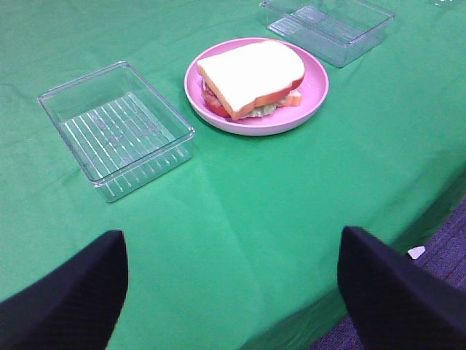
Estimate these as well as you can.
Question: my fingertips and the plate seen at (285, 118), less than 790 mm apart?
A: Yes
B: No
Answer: A

